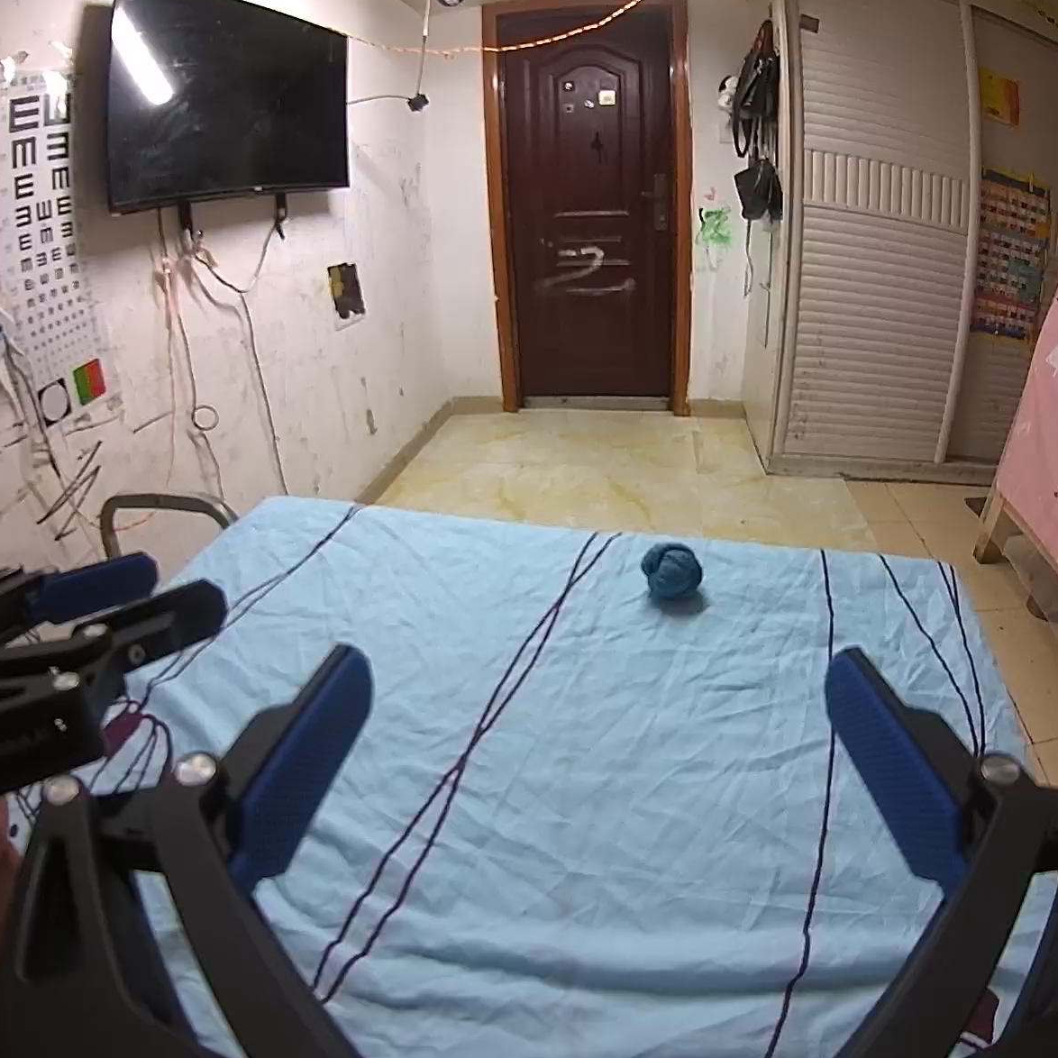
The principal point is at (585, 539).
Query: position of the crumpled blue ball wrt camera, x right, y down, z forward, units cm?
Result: (4.5, 4.1, 32.5)
